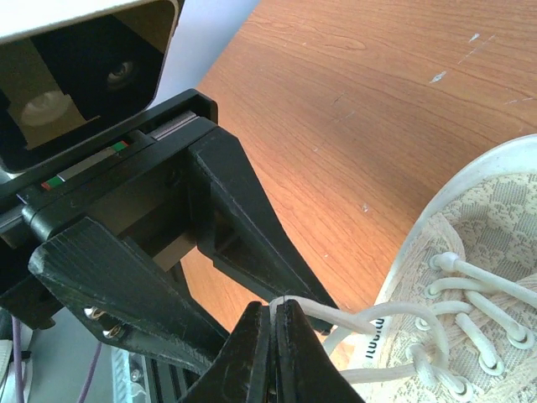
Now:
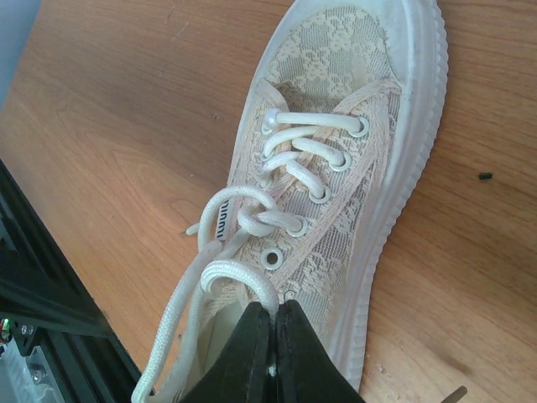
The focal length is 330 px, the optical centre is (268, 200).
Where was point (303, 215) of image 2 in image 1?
[470, 380]
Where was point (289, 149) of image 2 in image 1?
[460, 298]
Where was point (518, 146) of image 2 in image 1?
out of view
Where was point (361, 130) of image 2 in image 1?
out of view
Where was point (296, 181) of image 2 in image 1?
[466, 339]
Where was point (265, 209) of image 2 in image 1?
[431, 359]
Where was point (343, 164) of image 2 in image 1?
[524, 341]
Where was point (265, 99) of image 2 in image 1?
[440, 235]
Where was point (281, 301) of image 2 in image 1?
out of view
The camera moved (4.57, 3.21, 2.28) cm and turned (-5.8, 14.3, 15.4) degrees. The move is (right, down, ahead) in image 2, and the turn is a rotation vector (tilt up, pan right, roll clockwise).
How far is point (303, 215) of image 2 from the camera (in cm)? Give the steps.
Same point in image 1: (470, 380)
Lens distortion: small
Corrected for the turn = (470, 380) rotated by (5.8, -14.3, -15.4) degrees = (394, 281)
Parallax in x = 394 - 303 = 91 px
Pixels from centre = 394 - 268 = 126 px
Depth = (focal length * move right - pixels from centre * move ahead) / parallax = (330 * 4.57 - 126 * 2.28) / 91 = (1508.1 - 287.28) / 91 = 1220.82 / 91 = 13.4 cm
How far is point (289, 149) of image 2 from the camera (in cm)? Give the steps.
Same point in image 1: (460, 298)
Lens distortion: small
Corrected for the turn = (460, 298) rotated by (5.8, -14.3, -15.4) degrees = (373, 217)
Parallax in x = 373 - 289 = 84 px
Pixels from centre = 373 - 268 = 105 px
Depth = (focal length * move right - pixels from centre * move ahead) / parallax = (330 * 4.57 - 105 * 2.28) / 84 = (1508.1 - 239.4) / 84 = 1268.7 / 84 = 15.1 cm
